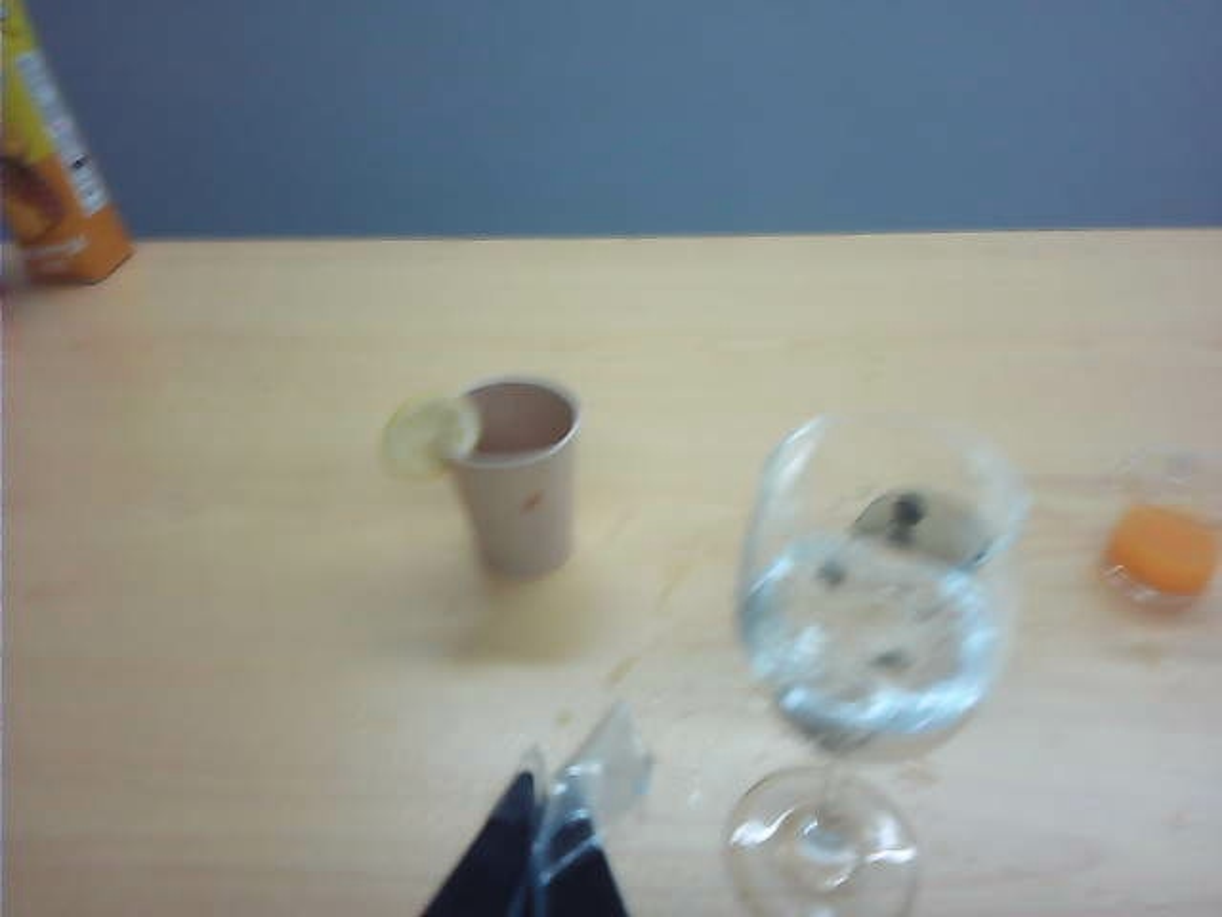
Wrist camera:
What width must the gripper clear to close on the lemon slice @ (x=430, y=430) in centimetres? Answer: Somewhere near 4.6 centimeters.
